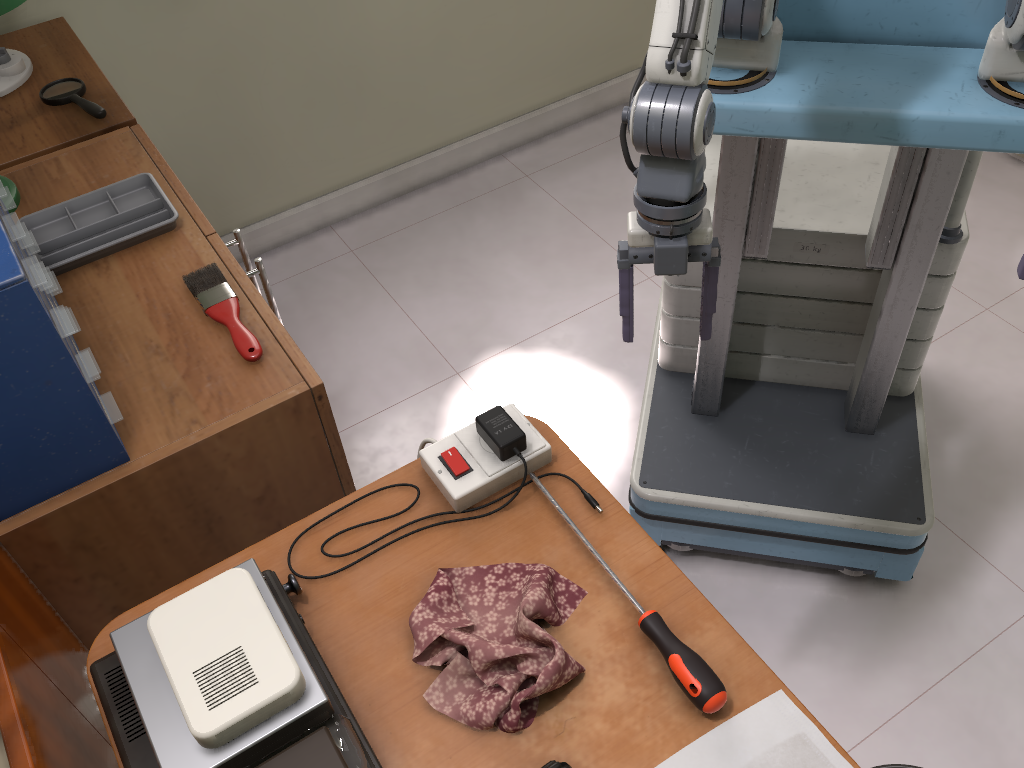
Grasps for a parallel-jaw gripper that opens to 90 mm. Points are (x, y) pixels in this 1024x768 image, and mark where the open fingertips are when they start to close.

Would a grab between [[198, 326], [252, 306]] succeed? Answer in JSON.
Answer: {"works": true}

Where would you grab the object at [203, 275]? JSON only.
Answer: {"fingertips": [[203, 324], [249, 304]]}

